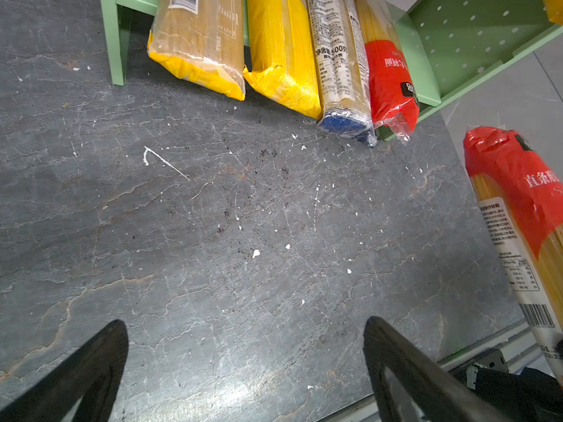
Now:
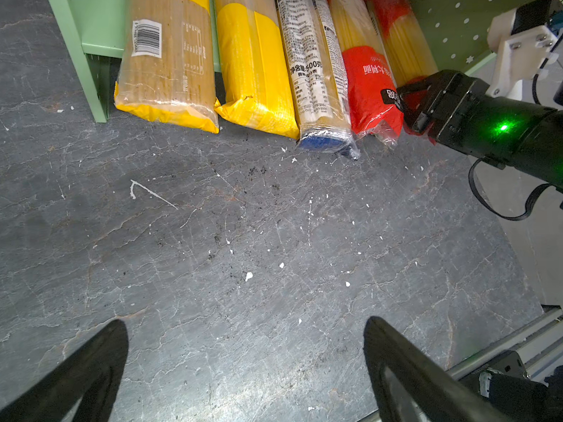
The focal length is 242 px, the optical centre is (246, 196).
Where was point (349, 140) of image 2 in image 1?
[368, 125]
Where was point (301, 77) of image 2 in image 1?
[326, 59]
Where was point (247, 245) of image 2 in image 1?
[256, 224]
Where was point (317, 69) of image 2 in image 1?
[343, 53]
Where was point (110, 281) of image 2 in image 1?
[119, 243]
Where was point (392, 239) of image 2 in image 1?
[391, 233]
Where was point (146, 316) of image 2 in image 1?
[154, 282]
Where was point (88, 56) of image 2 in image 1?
[118, 8]
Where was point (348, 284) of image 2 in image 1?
[349, 271]
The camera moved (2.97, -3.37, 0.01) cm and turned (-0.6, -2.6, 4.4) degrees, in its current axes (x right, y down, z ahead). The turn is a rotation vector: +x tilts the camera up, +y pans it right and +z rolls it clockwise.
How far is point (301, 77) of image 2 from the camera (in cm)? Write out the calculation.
In image 1: (326, 59)
Lens distortion: small, but non-square pixels can throw off triangulation
Depth by eye: about 26.3 cm
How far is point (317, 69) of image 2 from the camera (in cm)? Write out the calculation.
In image 1: (343, 53)
Lens distortion: small, but non-square pixels can throw off triangulation
Depth by eye: about 26.3 cm
